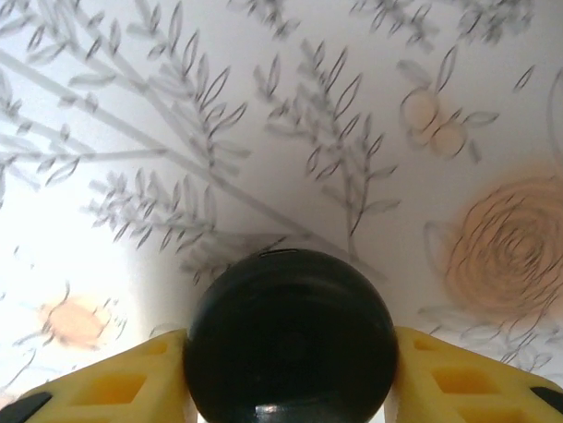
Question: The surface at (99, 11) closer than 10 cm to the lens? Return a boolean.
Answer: true

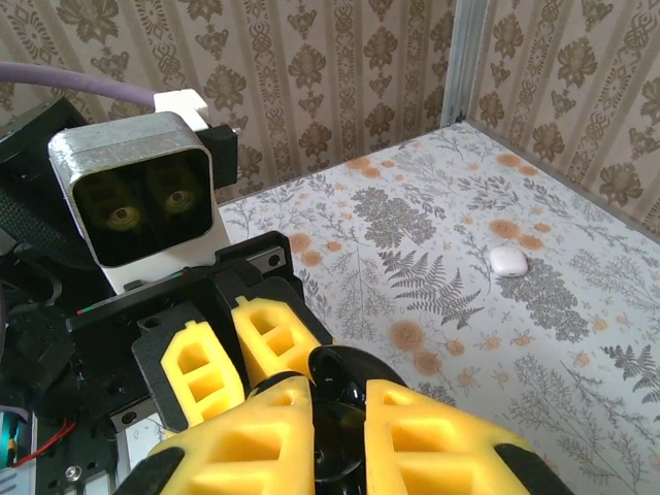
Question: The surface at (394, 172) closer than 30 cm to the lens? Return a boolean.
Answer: false

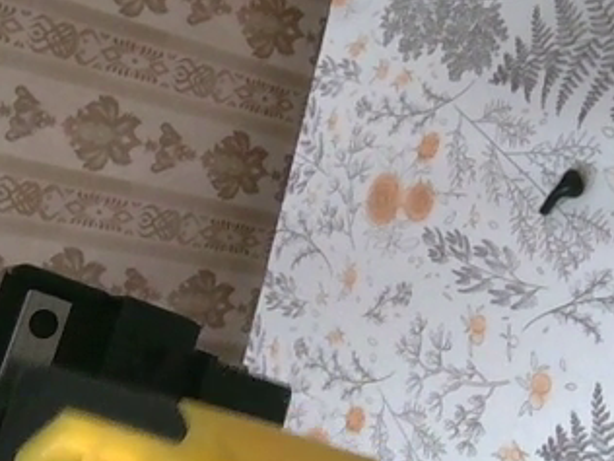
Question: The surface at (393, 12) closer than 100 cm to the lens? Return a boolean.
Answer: true

